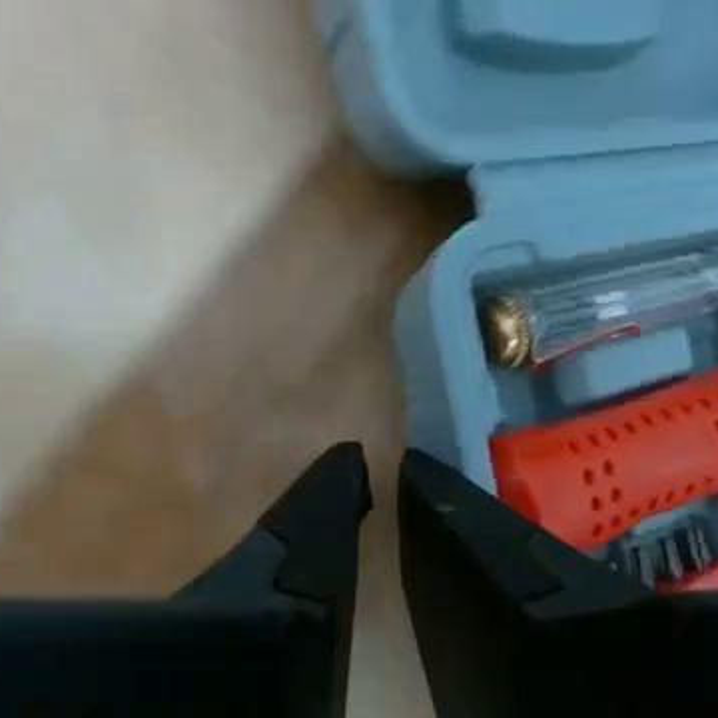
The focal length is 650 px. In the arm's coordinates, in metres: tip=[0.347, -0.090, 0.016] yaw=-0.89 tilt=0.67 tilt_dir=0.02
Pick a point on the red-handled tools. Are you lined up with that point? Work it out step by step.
Red-handled tools: at (681, 449)
Where the gripper would land, going straight down: (343, 476)
Gap right in the image ≈ 0.050 m
Gap up in the image ≈ 0.005 m
Image right, in the arm's axes = (cos(yaw), sin(yaw)) = (cos(-0.89), sin(-0.89)) = (0.629, -0.777)
Image up, in the arm's axes = (-sin(yaw), cos(yaw)) = (0.777, 0.629)
Move = gap right × image right + gap up × image up = 0.050 × (0.629, -0.777) + 0.005 × (0.777, 0.629) = (0.035, -0.036) m
Target = tip + move = (0.347, -0.090) + (0.035, -0.036) = (0.382, -0.126) m
Distance to move = √(0.035² + (-0.036)²) = 0.050 m
Lined up (within 0.02 m)? 0.050 ≥ 0.02, so no
